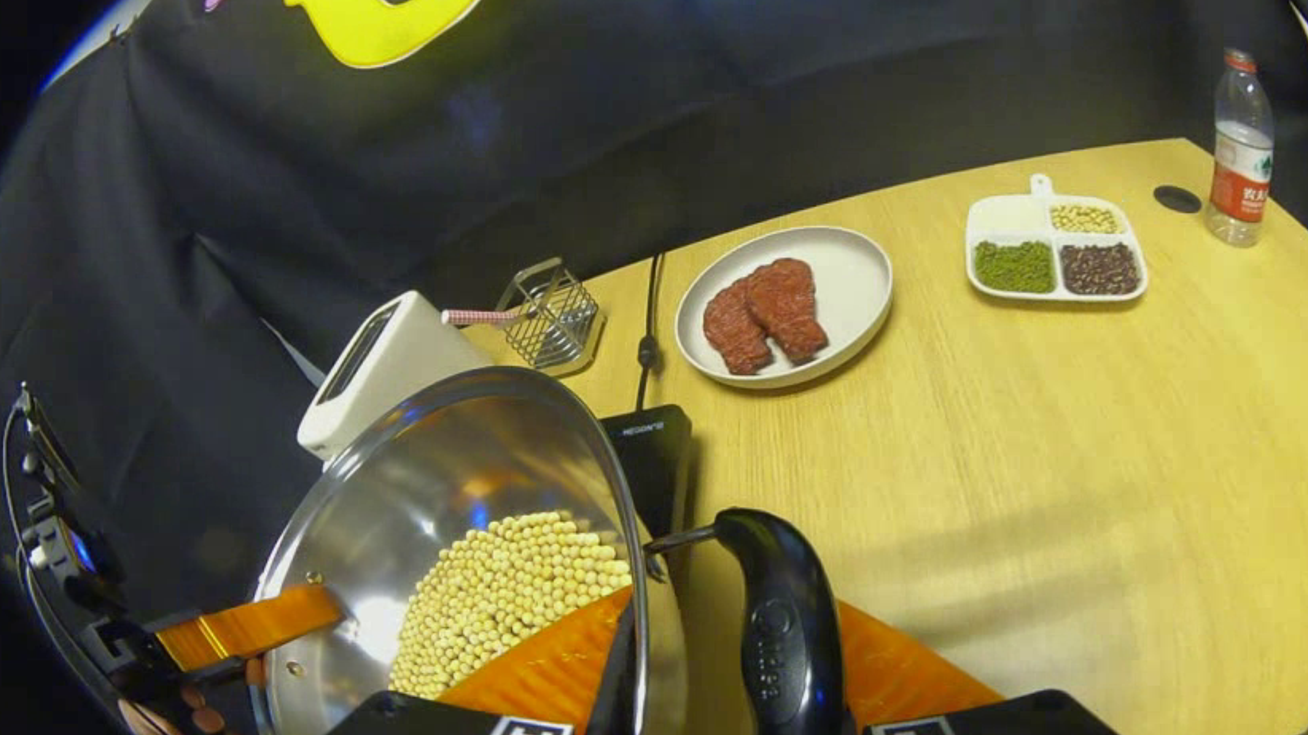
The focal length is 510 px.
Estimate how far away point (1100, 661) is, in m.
0.18
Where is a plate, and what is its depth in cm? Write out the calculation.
Pixel: (852, 266)
Edge pixels: (677, 341), (891, 275)
Size in the image = sqrt((891 - 677)^2 + (341 - 275)^2) = 224 px
True size: about 21.2 cm
Depth = focal length * true size / size in the image = 510 * 21.2 / 224 = 48.3 cm
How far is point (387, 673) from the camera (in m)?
0.19
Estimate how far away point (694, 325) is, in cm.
49.1
